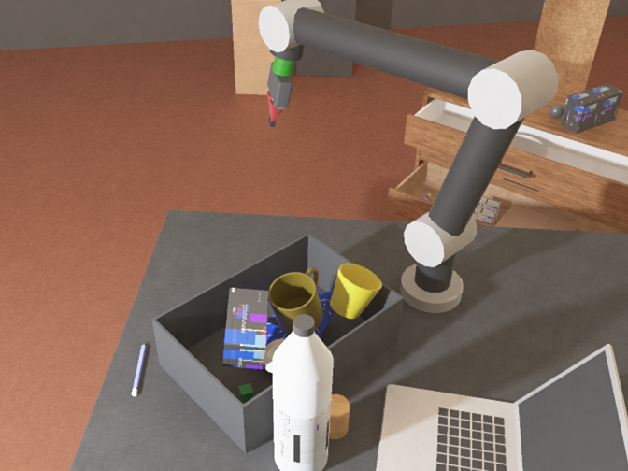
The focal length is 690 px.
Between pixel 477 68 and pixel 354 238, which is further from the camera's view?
pixel 354 238

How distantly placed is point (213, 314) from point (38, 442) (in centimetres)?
90.6

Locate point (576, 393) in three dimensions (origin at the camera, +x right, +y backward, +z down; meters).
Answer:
(0.415, -1.115, 0.251)

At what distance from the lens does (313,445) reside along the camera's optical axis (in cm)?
107.1

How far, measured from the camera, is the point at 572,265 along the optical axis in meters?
1.559

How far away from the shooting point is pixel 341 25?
134.2cm

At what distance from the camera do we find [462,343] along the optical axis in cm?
136.5

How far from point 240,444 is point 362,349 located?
0.912 ft

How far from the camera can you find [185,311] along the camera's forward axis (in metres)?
1.274

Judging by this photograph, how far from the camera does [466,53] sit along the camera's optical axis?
45.76 inches

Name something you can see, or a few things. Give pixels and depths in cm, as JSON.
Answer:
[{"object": "pencil", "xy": [138, 370], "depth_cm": 127.7}, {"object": "cup", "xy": [351, 294], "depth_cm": 126.7}, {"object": "mug", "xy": [295, 296], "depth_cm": 129.9}, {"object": "cylinder", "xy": [338, 417], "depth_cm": 114.4}]

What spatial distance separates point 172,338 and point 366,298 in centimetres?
35.7

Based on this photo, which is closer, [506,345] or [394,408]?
[394,408]

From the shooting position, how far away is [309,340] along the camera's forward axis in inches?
38.08

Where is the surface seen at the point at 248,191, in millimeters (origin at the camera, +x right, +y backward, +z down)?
(-276, -2894, -185)

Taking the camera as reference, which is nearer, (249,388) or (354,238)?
(249,388)

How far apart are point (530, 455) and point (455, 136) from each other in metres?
1.200

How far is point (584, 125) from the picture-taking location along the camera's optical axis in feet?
6.833
